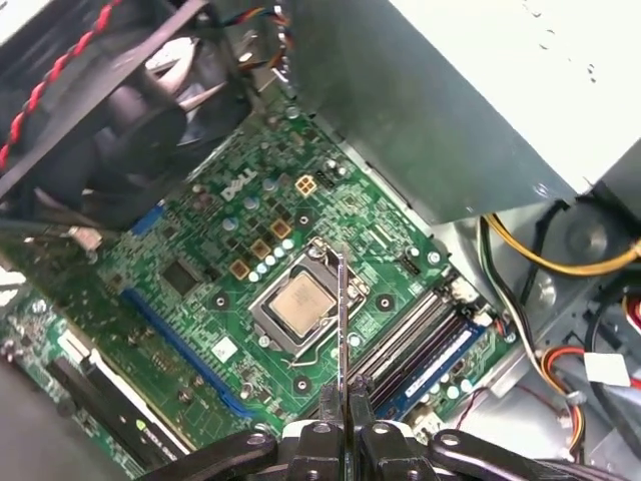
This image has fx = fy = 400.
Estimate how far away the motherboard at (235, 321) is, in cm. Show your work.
True size ≈ 23.9 cm
Opposite edges: (81, 406), (413, 224)
Size in pixels = √((413 − 81)² + (406 − 224)²) = 379 px
Depth = focal length × true size / size in pixels = 400 × 23.9 / 379 = 25.2 cm
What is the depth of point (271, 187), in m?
0.25
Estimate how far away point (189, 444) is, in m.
0.18
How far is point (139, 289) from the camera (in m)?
0.25
